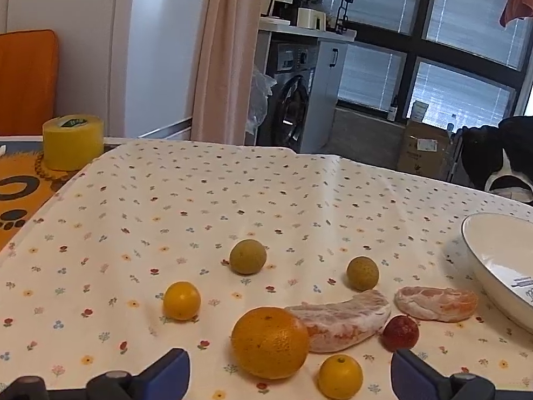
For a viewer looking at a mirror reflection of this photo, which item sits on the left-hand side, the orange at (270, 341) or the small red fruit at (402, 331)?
The small red fruit.
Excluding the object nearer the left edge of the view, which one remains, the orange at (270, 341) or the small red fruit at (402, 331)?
The small red fruit.
